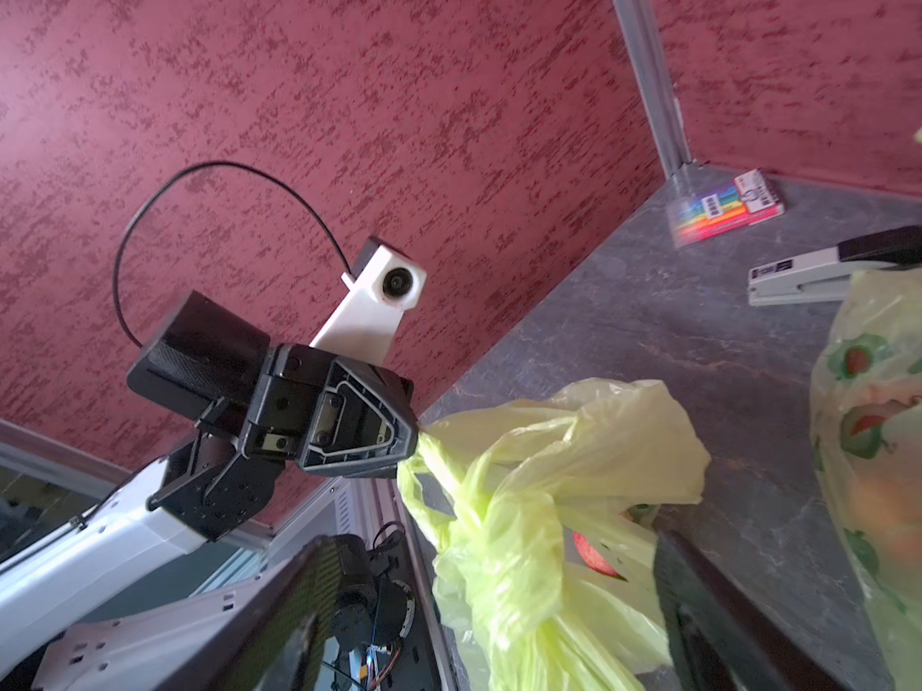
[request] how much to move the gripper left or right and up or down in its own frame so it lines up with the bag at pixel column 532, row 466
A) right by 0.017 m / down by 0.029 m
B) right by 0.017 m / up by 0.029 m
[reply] A
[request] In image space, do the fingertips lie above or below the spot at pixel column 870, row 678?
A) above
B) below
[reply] A
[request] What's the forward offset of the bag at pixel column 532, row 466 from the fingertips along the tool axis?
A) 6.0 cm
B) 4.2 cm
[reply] A
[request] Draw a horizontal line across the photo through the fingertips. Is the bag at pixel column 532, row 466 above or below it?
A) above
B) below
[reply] A
